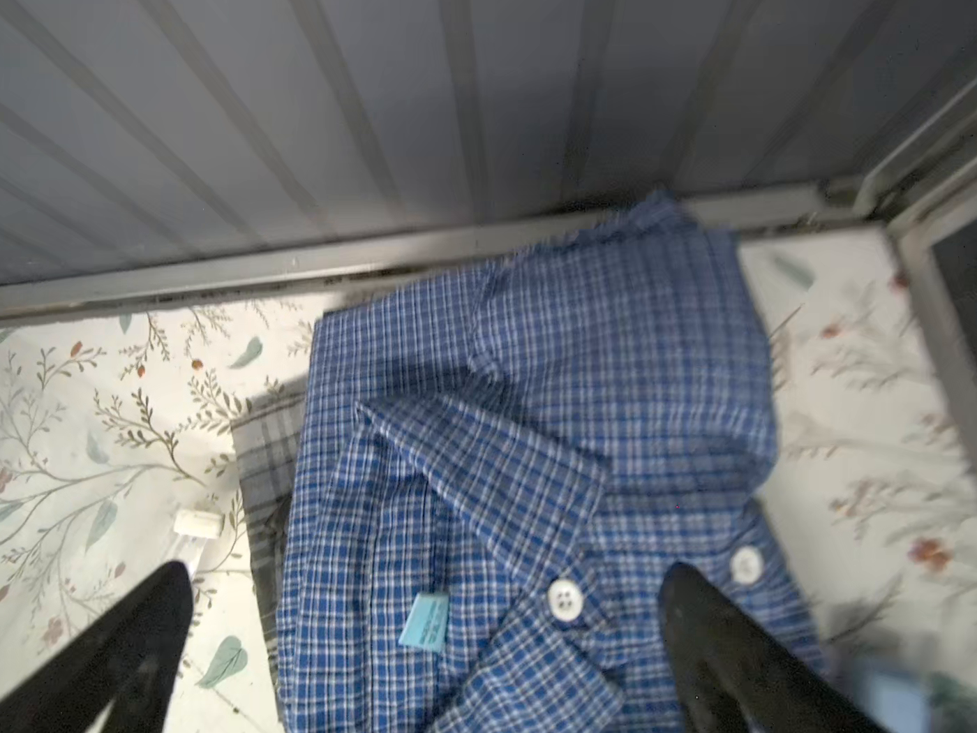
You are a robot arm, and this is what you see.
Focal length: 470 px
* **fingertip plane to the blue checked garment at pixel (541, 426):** 10 centimeters
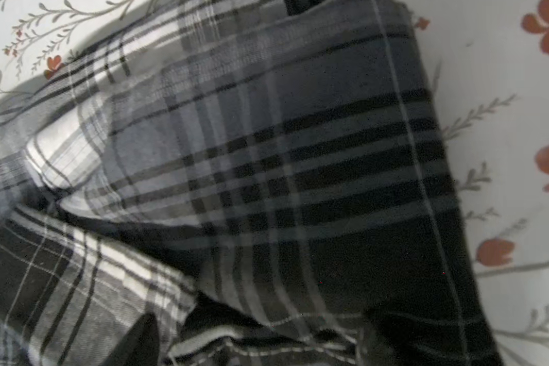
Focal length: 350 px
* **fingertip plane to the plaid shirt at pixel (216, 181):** 3 centimeters
